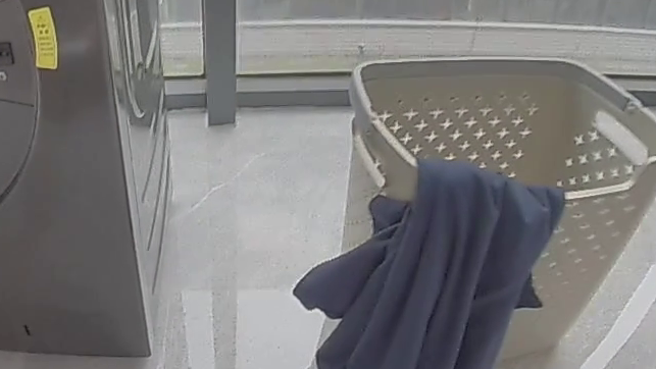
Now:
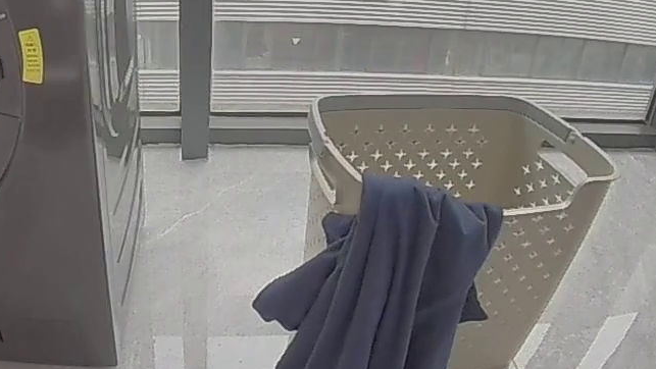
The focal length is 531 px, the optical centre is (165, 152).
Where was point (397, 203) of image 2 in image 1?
[456, 191]
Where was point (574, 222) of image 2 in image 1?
[635, 203]
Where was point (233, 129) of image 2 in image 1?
[261, 92]
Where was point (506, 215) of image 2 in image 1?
[568, 199]
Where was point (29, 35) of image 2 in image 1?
[39, 15]
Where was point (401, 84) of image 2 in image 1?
[435, 39]
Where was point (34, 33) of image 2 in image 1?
[45, 12]
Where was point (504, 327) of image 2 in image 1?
[555, 310]
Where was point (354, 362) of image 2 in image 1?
[404, 355]
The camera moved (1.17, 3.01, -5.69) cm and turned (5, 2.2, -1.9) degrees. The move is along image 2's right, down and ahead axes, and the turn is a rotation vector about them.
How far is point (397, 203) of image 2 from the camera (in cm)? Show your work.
In image 1: (456, 191)
Lens distortion: too large to triangulate
Depth ≈ 50.7 cm
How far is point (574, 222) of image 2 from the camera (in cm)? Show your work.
In image 1: (635, 203)
Lens distortion: too large to triangulate
Depth ≈ 55.7 cm
